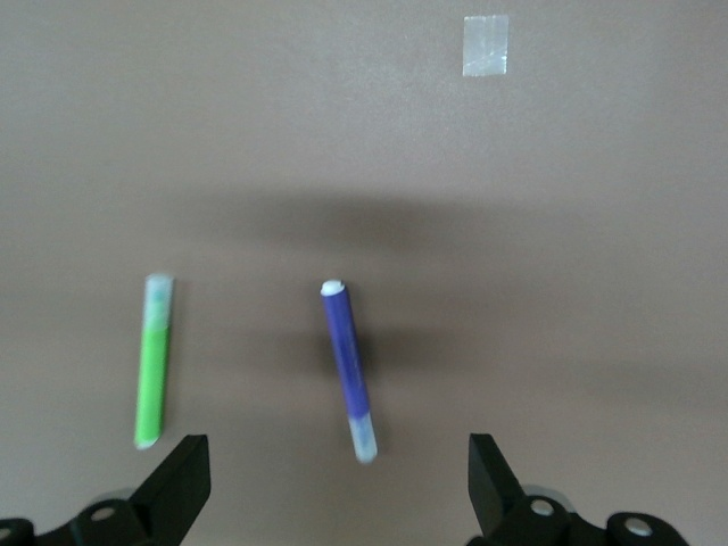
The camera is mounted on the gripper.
> Suppose the fingers open to 0.03 metres. Is the green pen near column 152, row 363 narrow enough to slip between them?
yes
> Looking at this image, is the green pen near column 152, row 363 placed to the right or the left of the purple-blue pen near column 347, row 370?
left
